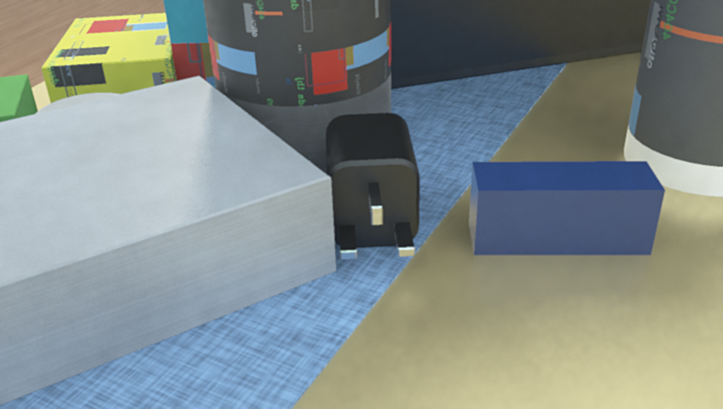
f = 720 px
**Find the depth of the charger @ (373, 173). Answer in cm.**
27.8cm

**Let me know the depth of the spot at (286, 309). Answer in cm.**
26.5cm

**Estimate the distance that separates the box @ (110, 56) and the block @ (564, 208). Answer in cm.**
27.9cm

